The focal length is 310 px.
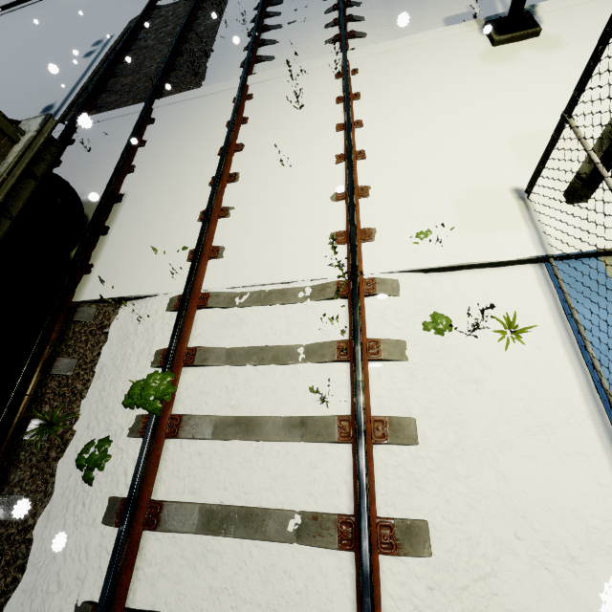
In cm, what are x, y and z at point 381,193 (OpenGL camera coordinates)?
(101, 151, -410)

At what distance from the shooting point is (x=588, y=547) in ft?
7.32

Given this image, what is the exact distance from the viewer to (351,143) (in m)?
4.47

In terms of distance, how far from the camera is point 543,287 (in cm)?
319

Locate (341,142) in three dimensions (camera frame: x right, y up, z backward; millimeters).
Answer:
(563, 2558, -4801)

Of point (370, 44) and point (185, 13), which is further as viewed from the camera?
point (185, 13)

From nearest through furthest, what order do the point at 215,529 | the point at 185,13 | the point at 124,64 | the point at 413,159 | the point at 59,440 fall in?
1. the point at 215,529
2. the point at 59,440
3. the point at 413,159
4. the point at 124,64
5. the point at 185,13

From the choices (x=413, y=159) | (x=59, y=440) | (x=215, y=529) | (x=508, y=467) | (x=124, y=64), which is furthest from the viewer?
(x=124, y=64)

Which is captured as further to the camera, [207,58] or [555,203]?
[207,58]

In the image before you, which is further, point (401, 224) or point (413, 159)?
point (413, 159)

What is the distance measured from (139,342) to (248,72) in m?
6.16

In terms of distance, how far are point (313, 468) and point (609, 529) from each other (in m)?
2.24

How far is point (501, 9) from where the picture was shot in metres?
6.12

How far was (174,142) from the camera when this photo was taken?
596 cm

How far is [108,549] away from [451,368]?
11.9 ft

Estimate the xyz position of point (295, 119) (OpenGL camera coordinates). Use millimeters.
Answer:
(-177, 3303, -5406)

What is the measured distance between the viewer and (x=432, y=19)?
6523 millimetres

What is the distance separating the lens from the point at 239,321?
3754mm

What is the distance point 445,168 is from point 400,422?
10.9ft

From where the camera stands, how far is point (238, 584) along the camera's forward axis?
98.7 inches

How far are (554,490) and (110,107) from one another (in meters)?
10.7

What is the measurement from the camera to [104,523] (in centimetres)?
293

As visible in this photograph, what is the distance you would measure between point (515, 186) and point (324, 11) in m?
7.15
